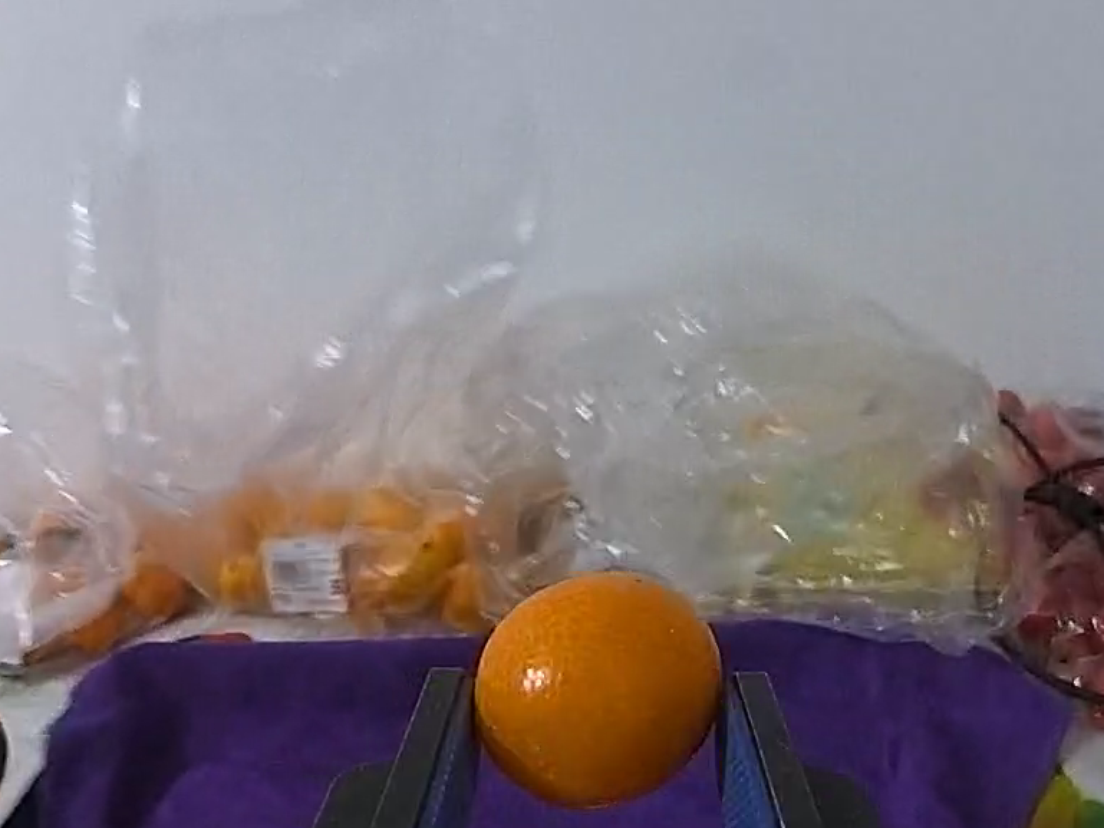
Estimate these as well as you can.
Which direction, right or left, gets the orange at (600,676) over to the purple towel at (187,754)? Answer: left
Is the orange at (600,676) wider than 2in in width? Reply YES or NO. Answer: NO
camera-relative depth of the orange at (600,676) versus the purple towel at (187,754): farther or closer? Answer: closer
